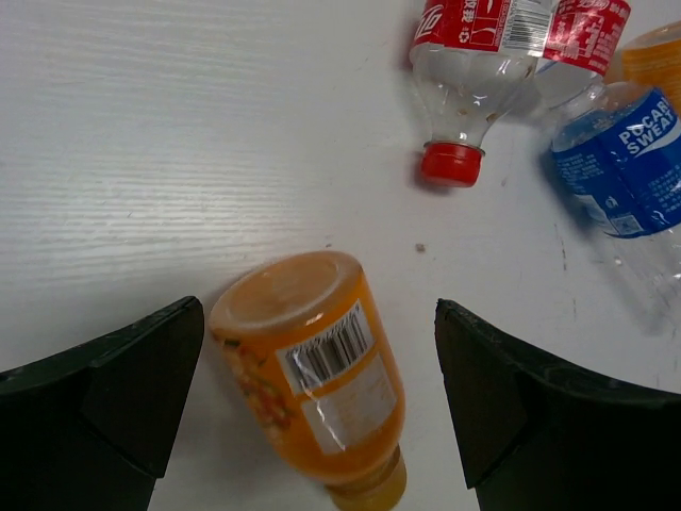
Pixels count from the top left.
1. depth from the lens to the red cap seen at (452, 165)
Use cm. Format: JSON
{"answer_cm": 21.4}
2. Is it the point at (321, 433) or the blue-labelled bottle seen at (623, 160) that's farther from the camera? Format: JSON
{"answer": "blue-labelled bottle seen at (623, 160)"}
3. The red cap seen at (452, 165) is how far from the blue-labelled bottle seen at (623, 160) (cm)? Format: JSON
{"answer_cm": 9.9}
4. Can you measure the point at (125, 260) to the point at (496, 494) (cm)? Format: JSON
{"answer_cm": 16.7}
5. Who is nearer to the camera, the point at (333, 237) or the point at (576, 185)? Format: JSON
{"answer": "point at (333, 237)"}
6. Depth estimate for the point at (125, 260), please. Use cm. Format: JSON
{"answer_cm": 18.5}
